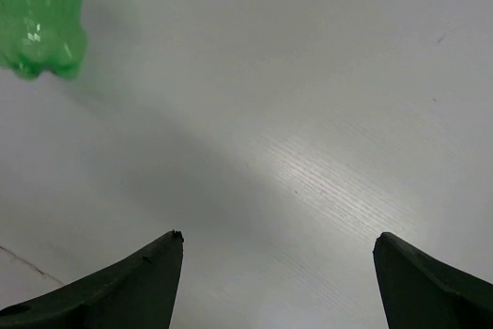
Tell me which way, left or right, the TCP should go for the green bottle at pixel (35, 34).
Hmm, left.
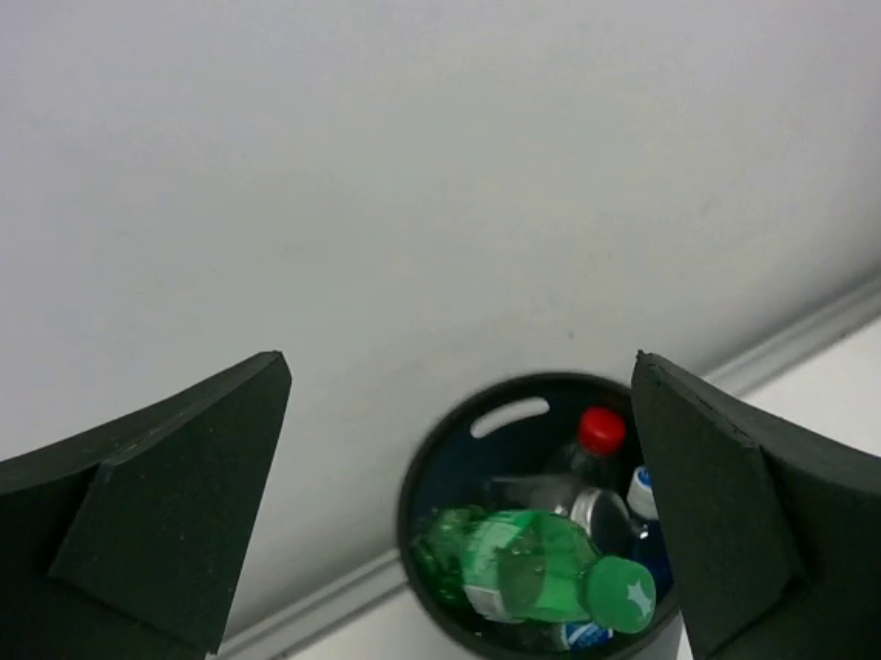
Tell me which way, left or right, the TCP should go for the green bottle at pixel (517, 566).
Hmm, right.
